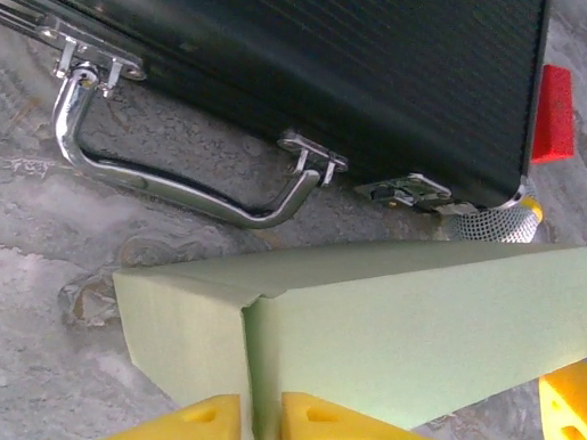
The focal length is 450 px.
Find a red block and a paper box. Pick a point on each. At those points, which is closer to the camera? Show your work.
Red block: pixel (554, 144), depth ≈ 29.2 cm
Paper box: pixel (401, 332), depth ≈ 11.5 cm
Depths: 11.5 < 29.2
Closer to the camera: paper box
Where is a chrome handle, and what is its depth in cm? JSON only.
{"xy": [184, 192], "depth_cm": 18.2}
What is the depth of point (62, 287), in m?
0.168
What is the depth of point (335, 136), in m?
0.176
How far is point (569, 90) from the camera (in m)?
0.299
